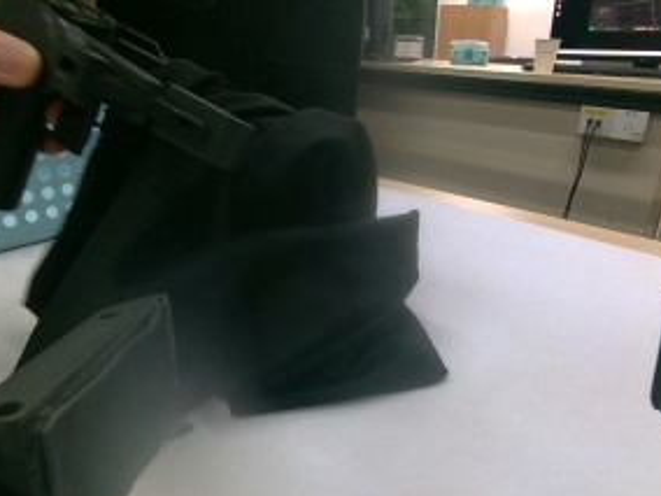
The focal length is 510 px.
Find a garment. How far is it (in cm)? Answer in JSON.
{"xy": [261, 243], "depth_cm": 24.2}
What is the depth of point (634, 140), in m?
1.339
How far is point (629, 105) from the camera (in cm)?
126.6
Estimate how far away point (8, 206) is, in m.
0.262
